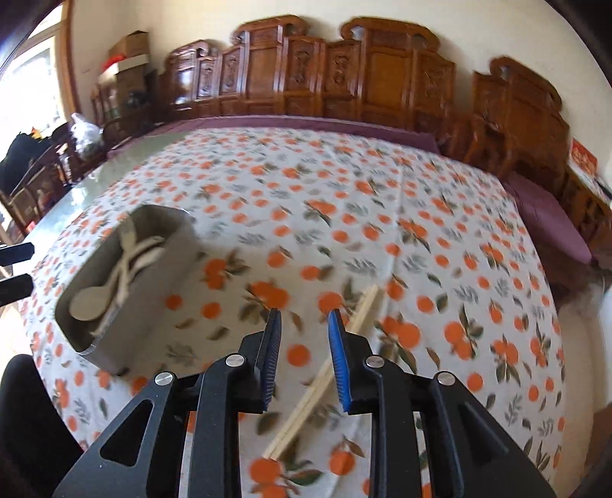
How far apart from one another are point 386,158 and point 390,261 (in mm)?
320

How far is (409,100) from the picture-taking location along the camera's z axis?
89.1cm

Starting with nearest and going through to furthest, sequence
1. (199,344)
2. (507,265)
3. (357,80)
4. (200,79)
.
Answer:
(199,344), (507,265), (357,80), (200,79)

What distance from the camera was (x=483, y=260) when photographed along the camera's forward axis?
26.5cm

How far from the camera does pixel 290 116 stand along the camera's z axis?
1.124 m

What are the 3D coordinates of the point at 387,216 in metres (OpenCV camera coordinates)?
(0.121, -0.061, 0.326)

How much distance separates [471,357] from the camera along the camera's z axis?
179 mm

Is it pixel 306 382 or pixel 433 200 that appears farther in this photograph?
pixel 433 200

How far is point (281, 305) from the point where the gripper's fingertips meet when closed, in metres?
0.104

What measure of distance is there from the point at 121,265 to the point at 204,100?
5.183ft

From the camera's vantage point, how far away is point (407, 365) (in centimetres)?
18.3

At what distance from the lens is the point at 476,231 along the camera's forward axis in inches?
12.07

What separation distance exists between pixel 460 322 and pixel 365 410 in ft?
0.681

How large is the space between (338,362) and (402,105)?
1251 millimetres

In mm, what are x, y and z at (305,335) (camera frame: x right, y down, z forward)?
(1, 70, 208)

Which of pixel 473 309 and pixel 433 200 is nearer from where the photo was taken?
pixel 473 309

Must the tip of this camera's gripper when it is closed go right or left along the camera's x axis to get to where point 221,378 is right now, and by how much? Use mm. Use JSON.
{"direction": "left", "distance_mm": 28}

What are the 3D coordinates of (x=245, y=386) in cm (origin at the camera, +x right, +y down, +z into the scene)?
(-1.9, 4.2, 6.7)

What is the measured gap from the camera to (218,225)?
31.6cm

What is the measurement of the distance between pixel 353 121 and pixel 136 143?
105.4 cm

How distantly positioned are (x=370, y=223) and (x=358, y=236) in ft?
0.110

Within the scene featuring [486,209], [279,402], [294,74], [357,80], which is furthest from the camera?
[294,74]

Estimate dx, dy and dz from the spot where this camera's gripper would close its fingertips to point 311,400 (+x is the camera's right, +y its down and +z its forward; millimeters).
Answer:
(5, 78, 37)

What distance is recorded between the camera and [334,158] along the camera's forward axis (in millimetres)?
463

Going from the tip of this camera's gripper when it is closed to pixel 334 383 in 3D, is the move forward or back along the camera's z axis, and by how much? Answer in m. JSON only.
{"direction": "forward", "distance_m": 0.048}

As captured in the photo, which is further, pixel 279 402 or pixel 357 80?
pixel 357 80

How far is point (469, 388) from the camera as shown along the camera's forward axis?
0.158 m
